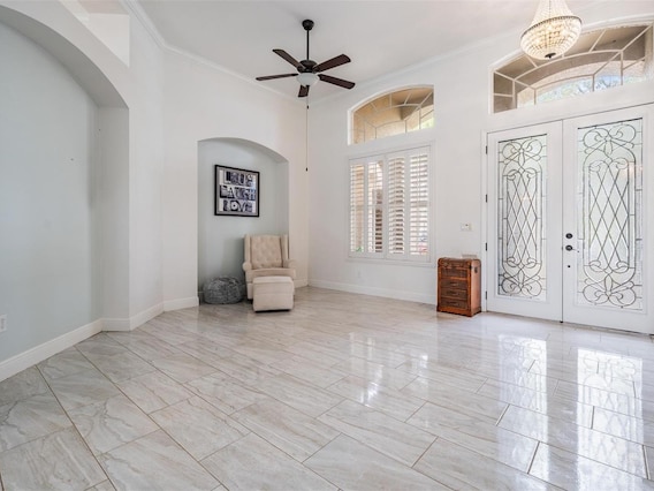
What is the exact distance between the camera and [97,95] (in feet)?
11.9

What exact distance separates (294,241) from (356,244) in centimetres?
132

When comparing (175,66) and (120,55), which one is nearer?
(120,55)

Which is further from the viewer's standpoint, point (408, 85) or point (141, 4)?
point (408, 85)

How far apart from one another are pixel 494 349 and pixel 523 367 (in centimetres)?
42

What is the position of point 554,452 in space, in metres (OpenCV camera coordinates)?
(1.18, 1.07, 1.70)

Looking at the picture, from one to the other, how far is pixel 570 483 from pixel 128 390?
273 cm

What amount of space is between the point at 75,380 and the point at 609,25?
6.53 metres

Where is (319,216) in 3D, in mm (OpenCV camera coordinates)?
(-148, -602, 6795)

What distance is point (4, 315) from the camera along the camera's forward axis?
8.82 ft

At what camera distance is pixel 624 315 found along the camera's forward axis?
3735mm

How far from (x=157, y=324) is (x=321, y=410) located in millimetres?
2908

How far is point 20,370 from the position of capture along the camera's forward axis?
277 centimetres

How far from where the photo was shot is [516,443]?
178 cm

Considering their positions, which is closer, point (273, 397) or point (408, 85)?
point (273, 397)

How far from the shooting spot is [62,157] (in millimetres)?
3278

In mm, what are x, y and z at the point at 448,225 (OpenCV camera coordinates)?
(1868, -308, 5046)

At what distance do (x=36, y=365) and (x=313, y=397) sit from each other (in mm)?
2489

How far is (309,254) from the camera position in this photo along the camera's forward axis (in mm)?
7012

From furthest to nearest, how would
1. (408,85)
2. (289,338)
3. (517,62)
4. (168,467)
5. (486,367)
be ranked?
1. (408,85)
2. (517,62)
3. (289,338)
4. (486,367)
5. (168,467)

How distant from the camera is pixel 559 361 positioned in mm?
2928

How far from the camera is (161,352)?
10.6ft

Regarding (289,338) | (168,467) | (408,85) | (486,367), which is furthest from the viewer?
(408,85)
